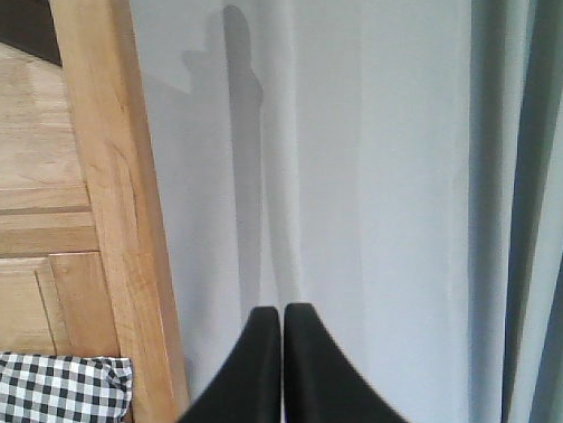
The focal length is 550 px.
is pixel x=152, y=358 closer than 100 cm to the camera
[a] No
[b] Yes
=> [b]
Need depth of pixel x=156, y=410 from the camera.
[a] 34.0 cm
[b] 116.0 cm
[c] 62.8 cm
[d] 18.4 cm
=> [c]
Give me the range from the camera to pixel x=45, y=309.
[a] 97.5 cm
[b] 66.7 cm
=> [b]
